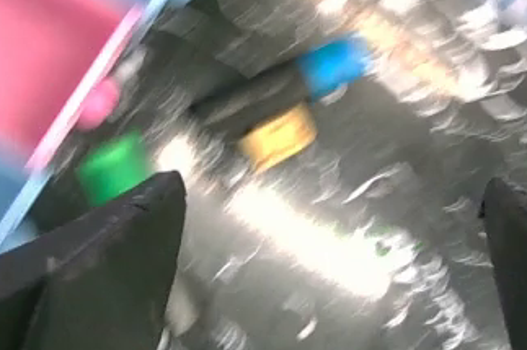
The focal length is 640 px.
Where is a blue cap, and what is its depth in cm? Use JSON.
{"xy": [338, 62], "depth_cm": 37.4}
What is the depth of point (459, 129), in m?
0.42
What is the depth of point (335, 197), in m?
0.38
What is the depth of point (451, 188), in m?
0.41
